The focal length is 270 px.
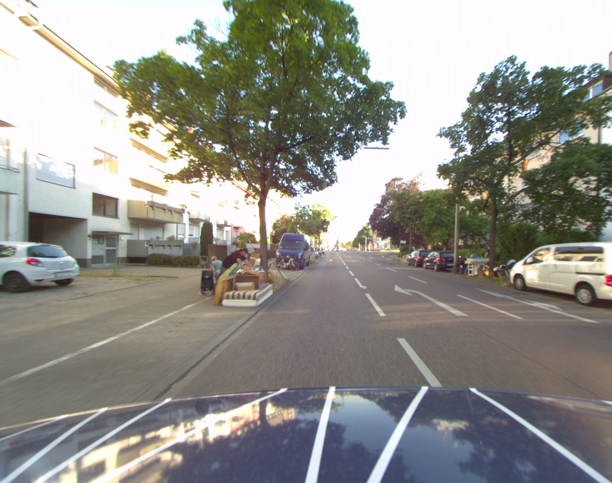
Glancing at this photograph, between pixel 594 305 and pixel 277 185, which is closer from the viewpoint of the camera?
pixel 594 305

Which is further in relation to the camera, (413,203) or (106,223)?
(413,203)

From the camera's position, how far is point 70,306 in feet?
25.1

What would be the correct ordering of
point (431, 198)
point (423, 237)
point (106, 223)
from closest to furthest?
1. point (106, 223)
2. point (431, 198)
3. point (423, 237)

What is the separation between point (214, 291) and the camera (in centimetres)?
846

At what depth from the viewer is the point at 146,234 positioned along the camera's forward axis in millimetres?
22434

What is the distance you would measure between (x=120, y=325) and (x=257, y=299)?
2.83 metres

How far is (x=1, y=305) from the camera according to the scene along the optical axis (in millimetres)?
7882

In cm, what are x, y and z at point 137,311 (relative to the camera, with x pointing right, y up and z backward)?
(-410, -175, -717)

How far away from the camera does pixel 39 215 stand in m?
14.6

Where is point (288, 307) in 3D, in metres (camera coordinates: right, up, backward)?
(-0.45, -1.87, -7.80)

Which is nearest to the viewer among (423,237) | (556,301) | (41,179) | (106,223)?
(556,301)

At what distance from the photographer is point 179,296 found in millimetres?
9243

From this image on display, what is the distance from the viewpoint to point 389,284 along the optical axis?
37.5 feet

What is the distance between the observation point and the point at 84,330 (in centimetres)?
570

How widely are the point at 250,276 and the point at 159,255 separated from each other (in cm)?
1353

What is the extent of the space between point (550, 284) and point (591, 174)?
3.53 meters

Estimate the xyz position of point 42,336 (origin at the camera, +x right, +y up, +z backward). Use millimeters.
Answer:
(-4629, -1703, -5320)

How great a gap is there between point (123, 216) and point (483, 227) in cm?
3016

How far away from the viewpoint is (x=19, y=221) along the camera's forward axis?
1379 cm

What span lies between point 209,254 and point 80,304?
14.7 m

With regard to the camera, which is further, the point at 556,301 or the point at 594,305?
the point at 556,301

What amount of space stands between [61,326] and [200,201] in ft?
86.5
